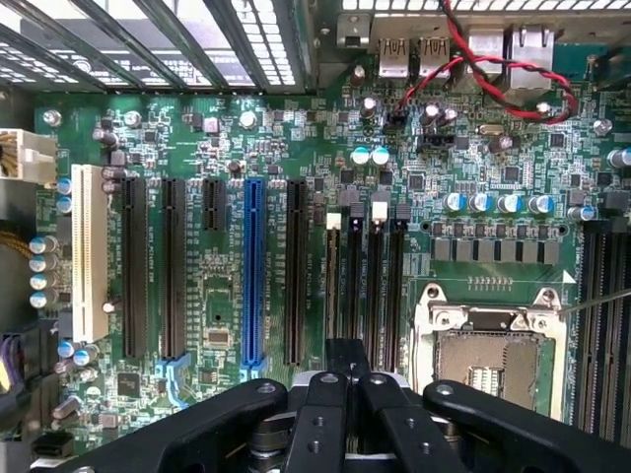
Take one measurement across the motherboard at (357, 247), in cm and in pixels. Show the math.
Real span ~ 27.2 cm
Endpoints: (31, 267), (584, 234)
Span in the image = sqrt((584 - 31)**2 + (267 - 234)**2) = 554 px
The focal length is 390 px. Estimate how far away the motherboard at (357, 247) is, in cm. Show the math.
Depth = focal length * real span / span in the image = 390 * 27.2 / 554 = 19.1 cm
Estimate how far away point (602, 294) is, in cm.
18.7
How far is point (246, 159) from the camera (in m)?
0.193
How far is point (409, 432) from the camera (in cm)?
8.2
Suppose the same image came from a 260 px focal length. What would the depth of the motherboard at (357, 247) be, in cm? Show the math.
Depth = focal length * real span / span in the image = 260 * 27.2 / 554 = 12.8 cm
